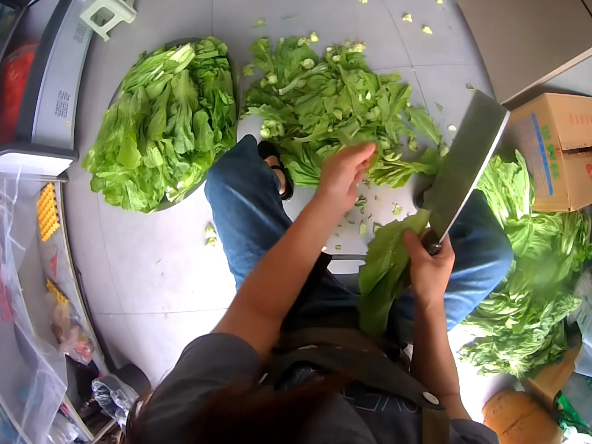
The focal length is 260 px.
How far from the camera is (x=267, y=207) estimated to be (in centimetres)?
48.8

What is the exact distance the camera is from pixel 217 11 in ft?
2.926

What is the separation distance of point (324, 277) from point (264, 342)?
24.4 centimetres

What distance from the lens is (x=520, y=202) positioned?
26.18 inches

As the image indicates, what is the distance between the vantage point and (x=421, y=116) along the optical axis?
32.19 inches

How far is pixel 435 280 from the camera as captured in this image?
0.986ft

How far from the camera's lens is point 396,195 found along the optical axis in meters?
0.850

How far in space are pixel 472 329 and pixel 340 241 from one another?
25.36 inches

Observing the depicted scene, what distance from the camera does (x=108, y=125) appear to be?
571 mm

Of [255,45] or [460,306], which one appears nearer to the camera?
[460,306]

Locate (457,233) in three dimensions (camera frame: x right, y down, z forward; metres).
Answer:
(0.386, 0.028, 0.540)

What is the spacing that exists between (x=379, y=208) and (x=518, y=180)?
0.536 meters

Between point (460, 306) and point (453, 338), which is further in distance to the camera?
point (453, 338)

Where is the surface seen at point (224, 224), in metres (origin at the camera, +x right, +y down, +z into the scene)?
(-0.137, 0.004, 0.485)

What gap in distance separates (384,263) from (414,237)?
0.186 ft

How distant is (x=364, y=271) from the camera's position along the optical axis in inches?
14.65

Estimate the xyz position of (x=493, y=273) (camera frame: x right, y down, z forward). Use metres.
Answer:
(0.418, 0.113, 0.431)

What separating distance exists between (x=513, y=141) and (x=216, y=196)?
103.5 centimetres

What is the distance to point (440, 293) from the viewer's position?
0.304 m

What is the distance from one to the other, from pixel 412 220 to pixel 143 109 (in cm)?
69.1

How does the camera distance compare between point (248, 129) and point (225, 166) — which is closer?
point (225, 166)
